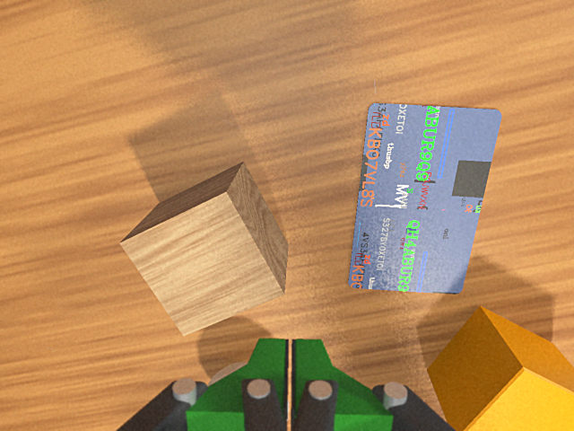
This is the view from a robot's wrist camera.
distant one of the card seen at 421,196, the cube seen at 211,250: The card
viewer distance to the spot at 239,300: 15 cm
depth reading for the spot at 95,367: 22 cm
